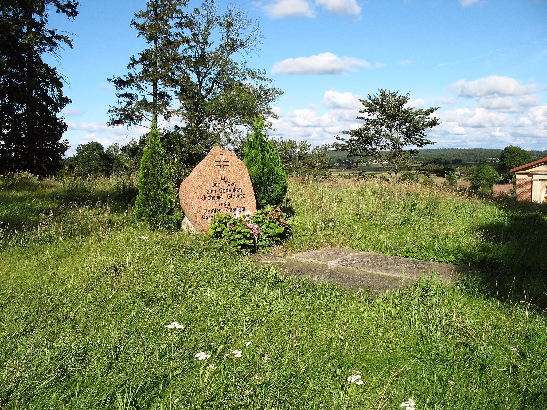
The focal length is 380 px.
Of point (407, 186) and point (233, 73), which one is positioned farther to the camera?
point (233, 73)

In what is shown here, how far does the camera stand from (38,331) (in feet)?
8.51

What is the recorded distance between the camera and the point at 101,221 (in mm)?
5703

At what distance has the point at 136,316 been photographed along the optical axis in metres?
2.98

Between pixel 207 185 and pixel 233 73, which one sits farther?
pixel 233 73

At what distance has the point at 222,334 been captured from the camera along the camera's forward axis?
2.75 metres

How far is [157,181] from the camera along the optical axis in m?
6.24

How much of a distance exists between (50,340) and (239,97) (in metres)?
24.2

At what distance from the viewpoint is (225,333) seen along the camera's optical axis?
2.77 metres

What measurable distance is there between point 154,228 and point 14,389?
422 cm

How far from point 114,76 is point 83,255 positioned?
2508cm

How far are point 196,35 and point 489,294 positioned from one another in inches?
1101

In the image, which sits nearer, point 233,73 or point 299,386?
point 299,386

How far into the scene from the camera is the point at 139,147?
1036 inches

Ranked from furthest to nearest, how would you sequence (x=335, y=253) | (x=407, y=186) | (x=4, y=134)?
1. (x=4, y=134)
2. (x=407, y=186)
3. (x=335, y=253)

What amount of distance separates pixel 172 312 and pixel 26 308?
1.11m

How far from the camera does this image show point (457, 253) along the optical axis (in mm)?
5543

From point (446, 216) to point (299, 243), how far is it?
4.07 m

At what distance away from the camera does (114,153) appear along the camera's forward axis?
32.5m

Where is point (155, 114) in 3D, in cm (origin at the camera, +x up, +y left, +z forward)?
(617, 802, 2611)

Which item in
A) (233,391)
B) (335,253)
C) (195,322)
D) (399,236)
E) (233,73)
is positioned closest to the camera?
(233,391)

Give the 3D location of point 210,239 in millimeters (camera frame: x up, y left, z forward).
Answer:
(-509, 914, 5605)

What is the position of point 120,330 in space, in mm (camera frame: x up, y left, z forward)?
(-876, 1068, 2672)
